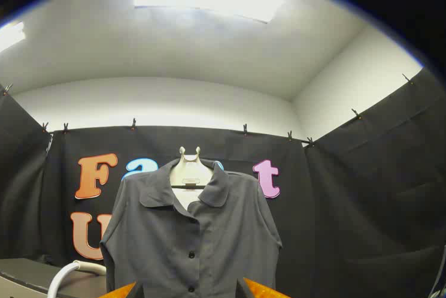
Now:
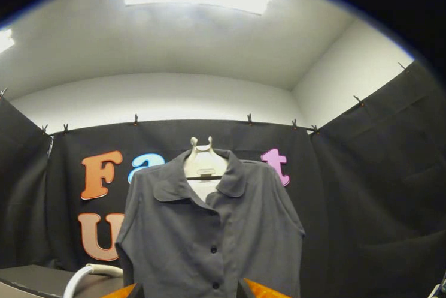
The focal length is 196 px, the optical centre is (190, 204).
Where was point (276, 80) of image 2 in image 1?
[277, 91]
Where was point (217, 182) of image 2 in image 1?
[199, 192]
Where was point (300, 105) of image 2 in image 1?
[298, 117]
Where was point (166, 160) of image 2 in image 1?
[158, 166]
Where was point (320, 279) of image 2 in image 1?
[304, 290]
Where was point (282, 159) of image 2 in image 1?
[274, 171]
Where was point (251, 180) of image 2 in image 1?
[234, 191]
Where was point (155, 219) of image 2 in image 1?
[139, 223]
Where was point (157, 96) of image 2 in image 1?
[157, 101]
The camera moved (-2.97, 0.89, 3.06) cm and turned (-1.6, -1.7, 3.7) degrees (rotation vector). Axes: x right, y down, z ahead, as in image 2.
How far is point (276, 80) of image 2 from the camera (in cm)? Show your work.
In image 1: (277, 91)
Lens distortion: too large to triangulate
Depth by eye ~ 167.6 cm
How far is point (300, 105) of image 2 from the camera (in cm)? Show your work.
In image 1: (298, 117)
Lens distortion: too large to triangulate
Depth by eye ~ 165.7 cm
